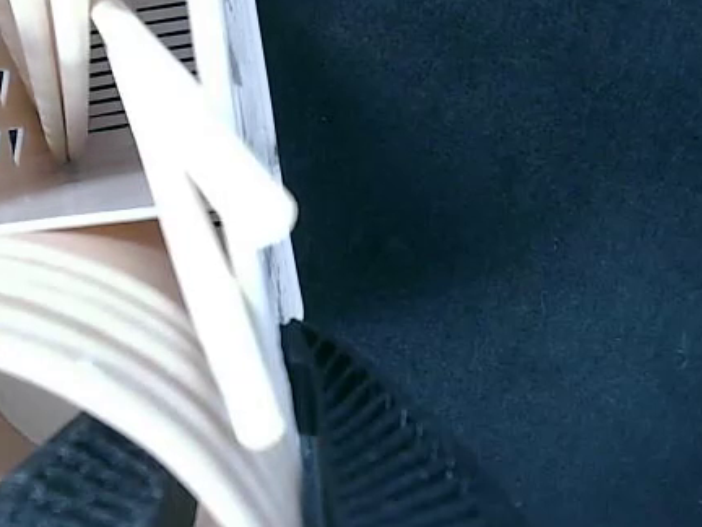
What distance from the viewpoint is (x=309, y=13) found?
21.3 centimetres

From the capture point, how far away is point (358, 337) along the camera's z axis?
0.803 ft

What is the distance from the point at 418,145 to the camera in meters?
0.227

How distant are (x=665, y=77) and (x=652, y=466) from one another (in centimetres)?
12.9

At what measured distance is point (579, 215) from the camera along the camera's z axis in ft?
0.773

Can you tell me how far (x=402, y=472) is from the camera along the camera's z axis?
0.097 m

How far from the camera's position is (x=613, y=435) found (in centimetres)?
25.8

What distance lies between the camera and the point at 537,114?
226mm

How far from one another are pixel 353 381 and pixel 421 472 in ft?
0.074

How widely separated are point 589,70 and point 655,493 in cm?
14.6

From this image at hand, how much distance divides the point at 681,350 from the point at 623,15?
0.354 ft

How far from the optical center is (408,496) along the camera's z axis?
0.305ft

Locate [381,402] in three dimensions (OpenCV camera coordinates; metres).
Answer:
(0.004, 0.021, 0.112)

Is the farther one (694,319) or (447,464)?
(694,319)

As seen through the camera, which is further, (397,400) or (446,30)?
(446,30)

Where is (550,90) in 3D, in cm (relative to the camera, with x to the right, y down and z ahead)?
(5.9, -5.2, 22.4)

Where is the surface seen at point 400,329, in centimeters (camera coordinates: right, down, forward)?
(1.6, 2.2, 24.5)

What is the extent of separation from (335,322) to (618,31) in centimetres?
12.2

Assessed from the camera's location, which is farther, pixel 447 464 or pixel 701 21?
pixel 701 21

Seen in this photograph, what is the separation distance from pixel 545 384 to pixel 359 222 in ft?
0.272

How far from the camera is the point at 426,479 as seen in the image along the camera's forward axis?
0.096 m
